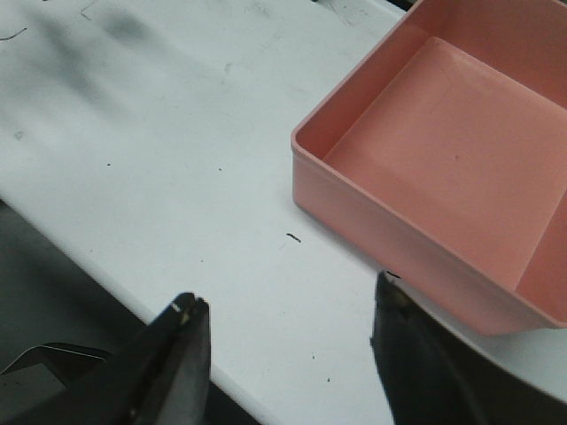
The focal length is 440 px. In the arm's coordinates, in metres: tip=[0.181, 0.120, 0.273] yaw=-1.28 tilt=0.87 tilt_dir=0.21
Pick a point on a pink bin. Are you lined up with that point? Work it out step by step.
Pink bin: at (431, 158)
Spot straight below the gripper: (259, 404)
Offset right in the picture ~ 0.177 m
Offset up in the picture ~ 0.233 m
Picture right, in the arm's axes = (cos(yaw), sin(yaw)) = (cos(-1.28), sin(-1.28)) = (0.287, -0.958)
Picture up, in the arm's axes = (-sin(yaw), cos(yaw)) = (0.958, 0.287)
Move = offset right * picture right + offset up * picture up = 0.177 * (0.287, -0.958) + 0.233 * (0.958, 0.287) = (0.274, -0.103) m
Target = tip + move = (0.181, 0.120) + (0.274, -0.103) = (0.455, 0.017) m
Distance to move = sqrt(0.274**2 + (-0.103)**2) = 0.293 m
Lined up (within 0.02 m)? 0.293 >= 0.02, so no
